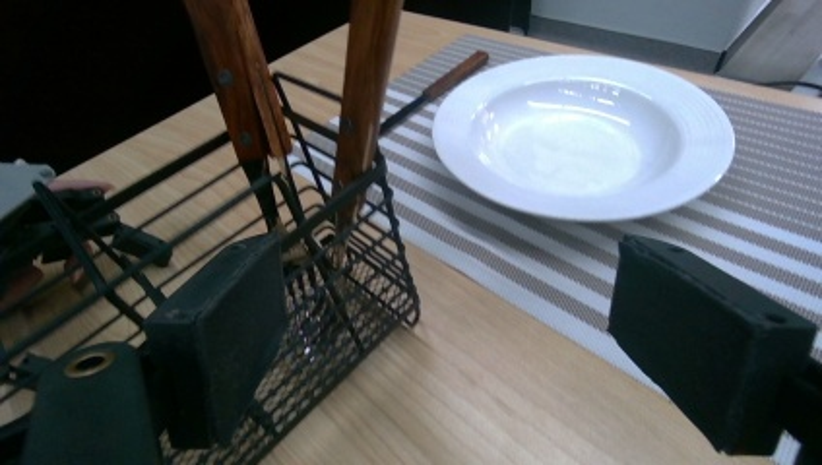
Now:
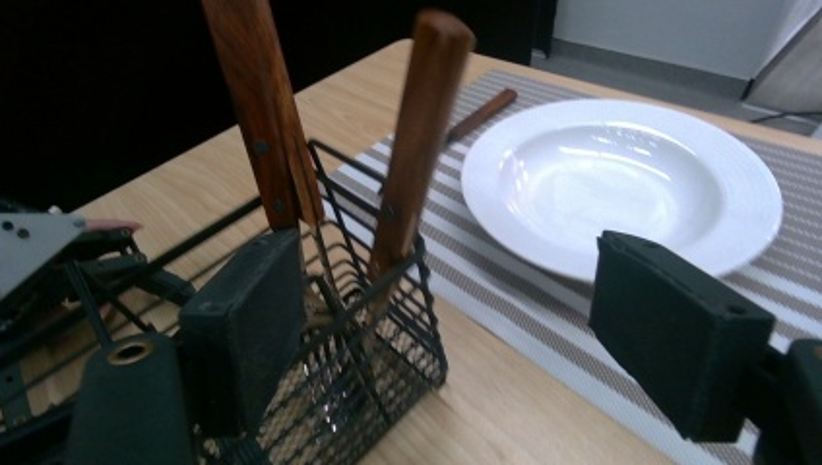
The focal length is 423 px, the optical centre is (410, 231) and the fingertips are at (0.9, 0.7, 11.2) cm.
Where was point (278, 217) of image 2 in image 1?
[246, 151]
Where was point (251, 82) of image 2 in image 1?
[211, 9]
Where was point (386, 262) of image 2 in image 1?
[348, 178]
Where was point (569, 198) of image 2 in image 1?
[536, 147]
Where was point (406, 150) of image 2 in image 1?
[357, 55]
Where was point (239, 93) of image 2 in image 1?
[200, 21]
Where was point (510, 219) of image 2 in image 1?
[480, 168]
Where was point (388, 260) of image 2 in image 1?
[349, 176]
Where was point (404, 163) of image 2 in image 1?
[357, 69]
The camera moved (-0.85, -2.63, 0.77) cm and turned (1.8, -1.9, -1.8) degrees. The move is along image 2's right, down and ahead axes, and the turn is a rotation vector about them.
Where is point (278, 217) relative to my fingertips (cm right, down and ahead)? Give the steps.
Same point in image 1: (246, 151)
Lens distortion: small
With the camera's turn undone = (246, 151) rotated by (-1.8, 1.9, 1.8) degrees = (265, 161)
Shift in y = 161 − 217 = -56 px
Pixels from centre = 161 − 231 = -70 px
Depth = (focal length × move down − pixels from centre × move ahead) ÷ shift = (423 × (-2.63) − (-70) × 0.77) ÷ (-56) = (-1112.49 − (-53.9)) ÷ (-56) = -1058.59 ÷ (-56) = 18.9 cm
Right of the camera = (x − centre x) × depth ÷ focal length = (278 − 410) × 18.9 ÷ 423 = -5.9 cm
Down from the camera = (y − centre y) × depth ÷ focal length = (217 − 231) × 18.9 ÷ 423 = -0.6 cm
From the fingertips = (right, down, depth) − fingertips = (-5.9, -0.6, 18.9) − (0.9, 0.7, 11.2) = (-6.8, -1.3, 7.7) cm
Between the fingers? no
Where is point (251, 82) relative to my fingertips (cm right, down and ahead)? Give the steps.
Same point in image 1: (211, 9)
Lens distortion: small
With the camera's turn undone = (211, 9) rotated by (-1.8, 1.9, 1.8) degrees = (237, 23)
Shift in y = 23 − 82 = -59 px
Pixels from centre = 23 − 231 = -208 px
Depth = (focal length × move down − pixels from centre × move ahead) ÷ shift = (423 × (-2.63) − (-208) × 0.77) ÷ (-59) = (-1112.49 − (-160.16)) ÷ (-59) = -952.33 ÷ (-59) = 16.1 cm
Right of the camera = (x − centre x) × depth ÷ focal length = (251 − 410) × 16.1 ÷ 423 = -6.1 cm
Down from the camera = (y − centre y) × depth ÷ focal length = (82 − 231) × 16.1 ÷ 423 = -5.7 cm
From the fingertips = (right, down, depth) − fingertips = (-6.1, -5.7, 16.1) − (0.9, 0.7, 11.2) = (-7.0, -6.4, 4.9) cm
Between the fingers? no
